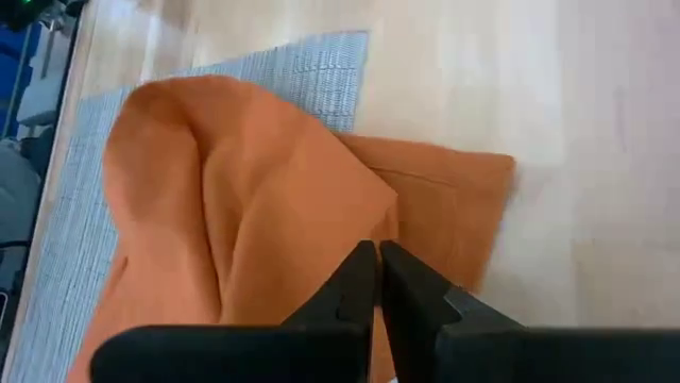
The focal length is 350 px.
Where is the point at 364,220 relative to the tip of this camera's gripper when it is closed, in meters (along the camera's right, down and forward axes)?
(-0.001, -0.007, 0.029)

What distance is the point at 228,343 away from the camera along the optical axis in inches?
1.36

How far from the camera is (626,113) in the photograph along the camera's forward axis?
0.108m

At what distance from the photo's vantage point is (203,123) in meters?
0.197

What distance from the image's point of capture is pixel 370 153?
0.489 feet

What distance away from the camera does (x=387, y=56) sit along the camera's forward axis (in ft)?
0.532

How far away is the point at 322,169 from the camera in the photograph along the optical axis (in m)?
0.155

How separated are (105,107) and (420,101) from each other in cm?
32.6

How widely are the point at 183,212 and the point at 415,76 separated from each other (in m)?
0.131

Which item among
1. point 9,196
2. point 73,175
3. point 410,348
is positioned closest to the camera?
point 410,348

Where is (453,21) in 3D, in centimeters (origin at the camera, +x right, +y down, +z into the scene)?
(4.7, -7.3, 14.6)

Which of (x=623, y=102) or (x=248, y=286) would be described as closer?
(x=623, y=102)

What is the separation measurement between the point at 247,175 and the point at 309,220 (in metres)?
0.047

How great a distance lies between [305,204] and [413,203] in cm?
4.9

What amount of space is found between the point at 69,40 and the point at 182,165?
15.95 inches

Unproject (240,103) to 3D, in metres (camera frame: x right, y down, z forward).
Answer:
(-0.054, -0.048, 0.185)

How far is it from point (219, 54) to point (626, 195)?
0.241 meters

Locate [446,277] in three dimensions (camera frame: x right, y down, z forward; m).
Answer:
(0.038, 0.030, 0.123)

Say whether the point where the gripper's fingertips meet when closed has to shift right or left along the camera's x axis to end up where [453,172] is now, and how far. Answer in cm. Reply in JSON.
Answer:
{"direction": "right", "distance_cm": 3.1}

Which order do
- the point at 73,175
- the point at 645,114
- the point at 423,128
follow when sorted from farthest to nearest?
the point at 73,175 → the point at 423,128 → the point at 645,114

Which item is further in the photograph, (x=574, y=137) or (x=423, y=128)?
(x=423, y=128)

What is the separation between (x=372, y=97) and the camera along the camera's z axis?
0.532 feet

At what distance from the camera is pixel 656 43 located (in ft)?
0.351

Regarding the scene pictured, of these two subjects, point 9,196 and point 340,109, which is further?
point 9,196

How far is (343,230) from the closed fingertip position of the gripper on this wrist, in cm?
3.4

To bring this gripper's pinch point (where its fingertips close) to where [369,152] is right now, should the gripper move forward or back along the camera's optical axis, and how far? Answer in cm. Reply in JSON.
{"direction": "forward", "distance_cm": 4.0}

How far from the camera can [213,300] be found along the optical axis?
160mm
